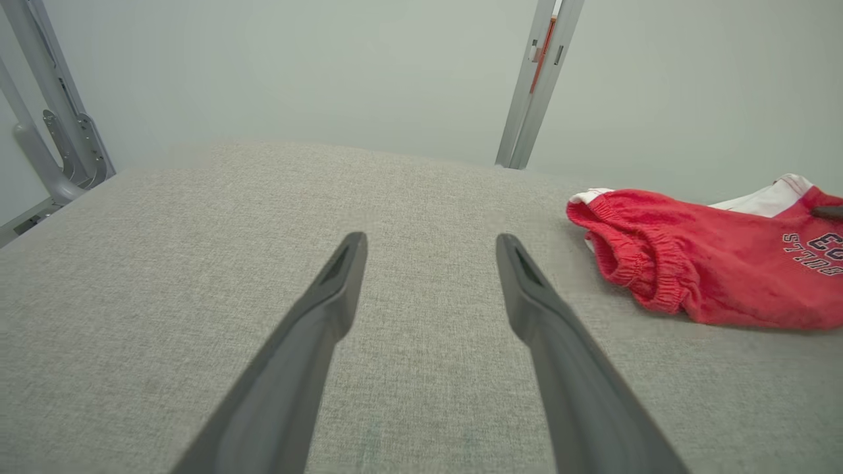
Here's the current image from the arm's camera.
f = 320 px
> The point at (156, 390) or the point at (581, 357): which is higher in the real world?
point at (581, 357)
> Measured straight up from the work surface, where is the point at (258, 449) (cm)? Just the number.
11.8
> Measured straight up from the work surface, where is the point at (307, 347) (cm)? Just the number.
11.8
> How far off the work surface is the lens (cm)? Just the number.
18.3
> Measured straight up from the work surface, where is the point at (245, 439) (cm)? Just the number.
12.0
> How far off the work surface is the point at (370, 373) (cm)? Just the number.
0.0
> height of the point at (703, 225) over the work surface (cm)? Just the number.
4.3
